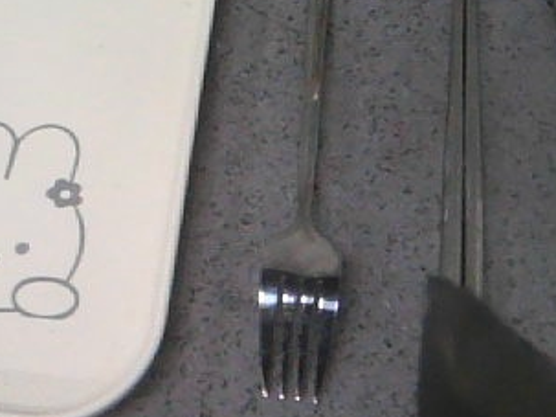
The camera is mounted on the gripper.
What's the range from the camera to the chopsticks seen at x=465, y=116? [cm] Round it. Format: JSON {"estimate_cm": 32}
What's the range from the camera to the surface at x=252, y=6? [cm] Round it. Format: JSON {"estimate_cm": 34}
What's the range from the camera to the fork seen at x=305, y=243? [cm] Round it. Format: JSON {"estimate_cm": 29}
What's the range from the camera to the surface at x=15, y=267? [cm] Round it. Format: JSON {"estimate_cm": 28}
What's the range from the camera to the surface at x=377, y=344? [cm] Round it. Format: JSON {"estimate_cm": 28}
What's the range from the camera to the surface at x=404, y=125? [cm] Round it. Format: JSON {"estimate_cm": 32}
